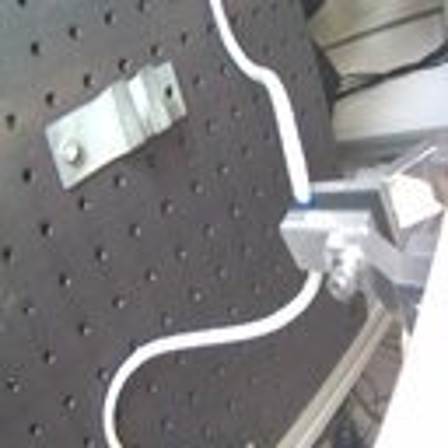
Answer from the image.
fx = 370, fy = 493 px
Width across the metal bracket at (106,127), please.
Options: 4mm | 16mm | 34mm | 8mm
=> 34mm
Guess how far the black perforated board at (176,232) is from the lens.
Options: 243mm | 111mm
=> 243mm
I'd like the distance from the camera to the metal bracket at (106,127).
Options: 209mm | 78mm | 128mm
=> 209mm
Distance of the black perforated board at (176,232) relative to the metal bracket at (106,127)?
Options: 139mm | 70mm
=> 70mm
